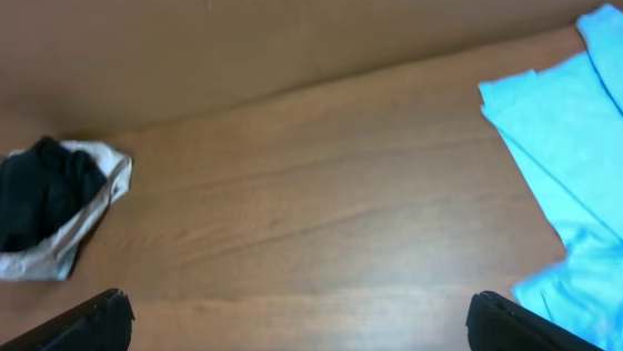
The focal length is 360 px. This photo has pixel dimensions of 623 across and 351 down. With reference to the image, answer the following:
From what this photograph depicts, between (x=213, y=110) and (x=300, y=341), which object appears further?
(x=213, y=110)

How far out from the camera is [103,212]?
0.72 meters

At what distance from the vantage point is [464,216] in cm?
51.4

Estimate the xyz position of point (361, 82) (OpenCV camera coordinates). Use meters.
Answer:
(0.090, -0.168, 0.657)

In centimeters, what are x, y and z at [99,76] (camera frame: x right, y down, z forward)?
(-36.5, -17.1, 60.3)

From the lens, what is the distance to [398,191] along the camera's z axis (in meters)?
0.56

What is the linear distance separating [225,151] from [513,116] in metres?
0.49

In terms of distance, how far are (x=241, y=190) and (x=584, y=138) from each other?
1.722ft

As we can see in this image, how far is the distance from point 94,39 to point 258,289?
0.45 meters

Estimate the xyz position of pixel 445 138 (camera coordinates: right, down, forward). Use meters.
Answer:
(0.209, -0.058, 0.568)

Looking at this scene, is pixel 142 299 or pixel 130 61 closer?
pixel 130 61

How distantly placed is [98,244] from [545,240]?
0.76 m

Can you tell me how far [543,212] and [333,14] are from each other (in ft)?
1.32

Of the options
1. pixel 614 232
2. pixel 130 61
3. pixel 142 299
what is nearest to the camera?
pixel 614 232

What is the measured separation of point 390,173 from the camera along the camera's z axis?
0.57m

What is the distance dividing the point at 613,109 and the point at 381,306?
1.381 ft

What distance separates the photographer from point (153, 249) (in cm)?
64.6

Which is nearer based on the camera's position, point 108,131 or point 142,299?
point 142,299

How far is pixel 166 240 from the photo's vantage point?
2.121ft

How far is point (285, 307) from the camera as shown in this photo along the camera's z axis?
0.54 metres

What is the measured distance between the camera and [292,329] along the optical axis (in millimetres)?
521

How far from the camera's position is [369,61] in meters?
0.65

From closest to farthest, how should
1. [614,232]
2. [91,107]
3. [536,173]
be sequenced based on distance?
1. [614,232]
2. [536,173]
3. [91,107]
